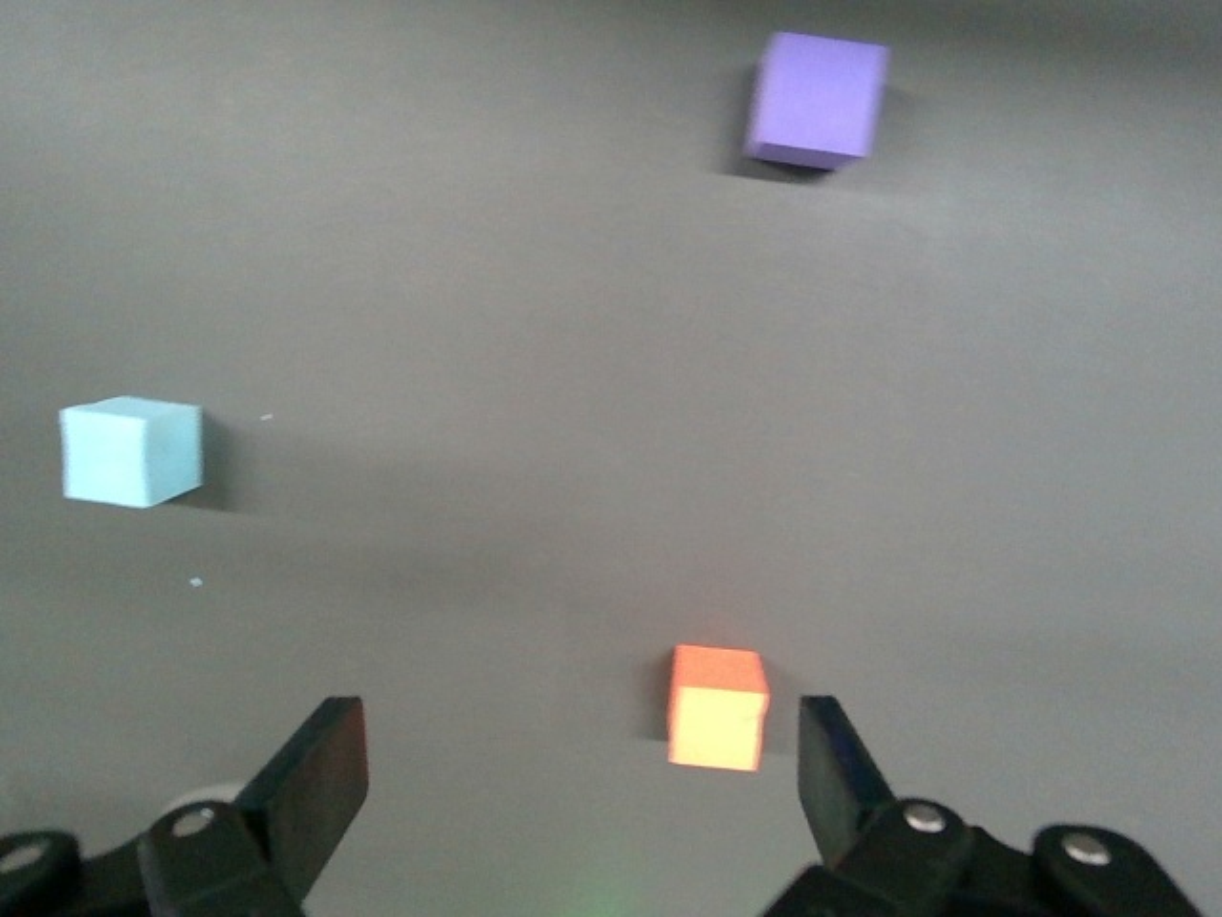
### Sliding the purple block seen at (818, 98) straight sideways out of the frame, which way is the longer trip, left or right?
left

### Suppose a toss meant for the orange block seen at (716, 705) hit the blue block seen at (130, 451) instead. Did it go wide to the left or right of the target, as seen by the camera?
left

### Of the two ends of the x-interval covering the blue block seen at (130, 451) and the orange block seen at (716, 705), which, left or right, is set by the orange block seen at (716, 705)?
right

### Sliding the purple block seen at (818, 98) straight sideways out of the frame, which way is the longer trip, right or left?
left

